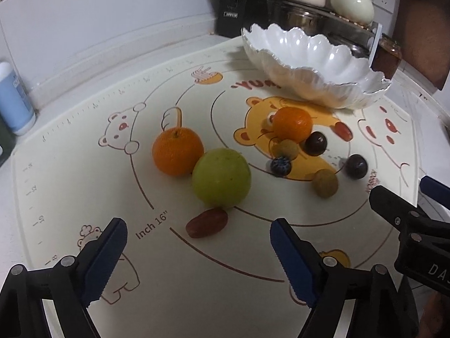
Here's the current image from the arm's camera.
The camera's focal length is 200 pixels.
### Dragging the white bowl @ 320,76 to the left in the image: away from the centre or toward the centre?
toward the centre

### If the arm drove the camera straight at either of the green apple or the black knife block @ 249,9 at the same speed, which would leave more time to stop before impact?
the black knife block

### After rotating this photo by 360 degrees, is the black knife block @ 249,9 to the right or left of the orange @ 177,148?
right

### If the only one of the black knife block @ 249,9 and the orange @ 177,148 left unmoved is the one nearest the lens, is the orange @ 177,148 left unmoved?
yes

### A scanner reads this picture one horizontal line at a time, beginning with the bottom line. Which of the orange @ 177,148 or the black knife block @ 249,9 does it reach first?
the orange

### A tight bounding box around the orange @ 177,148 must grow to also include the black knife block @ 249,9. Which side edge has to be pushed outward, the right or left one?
right

